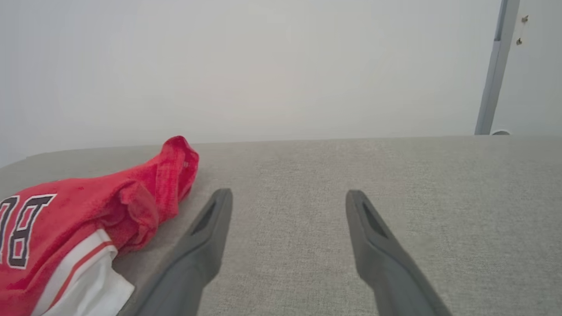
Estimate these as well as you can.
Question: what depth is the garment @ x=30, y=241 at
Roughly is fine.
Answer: 22 centimeters

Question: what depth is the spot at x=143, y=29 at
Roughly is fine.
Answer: 56 centimeters

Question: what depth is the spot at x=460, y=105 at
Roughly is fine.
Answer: 53 centimeters

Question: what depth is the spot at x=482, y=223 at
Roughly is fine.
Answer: 25 centimeters

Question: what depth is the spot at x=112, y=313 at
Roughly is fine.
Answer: 22 centimeters

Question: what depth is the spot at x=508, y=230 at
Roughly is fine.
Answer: 24 centimeters

